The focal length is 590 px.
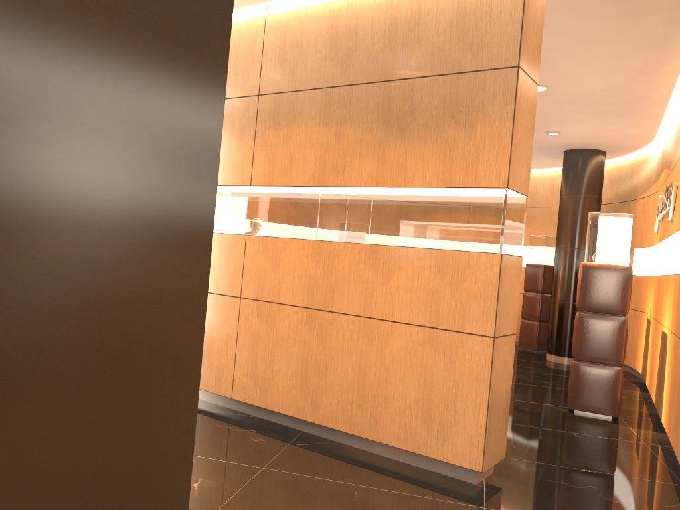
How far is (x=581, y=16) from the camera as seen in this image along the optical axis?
4.46m

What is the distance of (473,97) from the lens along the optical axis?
376cm

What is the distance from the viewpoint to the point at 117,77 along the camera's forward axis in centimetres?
67

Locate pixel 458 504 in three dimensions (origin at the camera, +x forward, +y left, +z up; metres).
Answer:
(3.35, -0.67, -1.42)

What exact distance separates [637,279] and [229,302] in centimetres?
650

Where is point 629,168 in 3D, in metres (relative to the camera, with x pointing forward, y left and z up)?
(9.26, -4.56, 1.36)

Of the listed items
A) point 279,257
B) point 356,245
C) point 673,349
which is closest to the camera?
point 356,245

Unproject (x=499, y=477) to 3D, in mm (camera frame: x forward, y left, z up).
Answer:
(3848, -1039, -1451)

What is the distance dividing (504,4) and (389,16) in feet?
2.74

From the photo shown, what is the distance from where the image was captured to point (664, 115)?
7057 mm

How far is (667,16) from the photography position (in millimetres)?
4329

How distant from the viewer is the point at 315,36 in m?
4.52

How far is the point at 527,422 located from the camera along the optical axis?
532 cm

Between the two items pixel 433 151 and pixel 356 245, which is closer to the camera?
pixel 433 151

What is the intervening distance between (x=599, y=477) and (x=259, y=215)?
10.3ft

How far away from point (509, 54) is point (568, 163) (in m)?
6.09

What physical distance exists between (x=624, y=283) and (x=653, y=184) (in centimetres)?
341

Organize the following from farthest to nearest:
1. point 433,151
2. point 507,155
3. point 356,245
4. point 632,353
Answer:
1. point 632,353
2. point 356,245
3. point 433,151
4. point 507,155

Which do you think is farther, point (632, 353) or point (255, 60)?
point (632, 353)

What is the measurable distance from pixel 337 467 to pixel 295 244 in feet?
5.44

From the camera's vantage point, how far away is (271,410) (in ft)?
15.0

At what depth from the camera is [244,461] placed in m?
3.71

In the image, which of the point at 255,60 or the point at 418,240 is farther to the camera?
the point at 255,60
